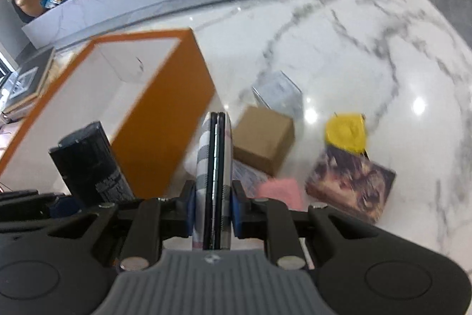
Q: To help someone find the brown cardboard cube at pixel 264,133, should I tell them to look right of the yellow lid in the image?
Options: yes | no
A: no
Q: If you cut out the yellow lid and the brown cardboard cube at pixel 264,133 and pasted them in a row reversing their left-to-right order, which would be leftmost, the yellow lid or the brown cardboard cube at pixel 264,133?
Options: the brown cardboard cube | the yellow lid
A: the yellow lid
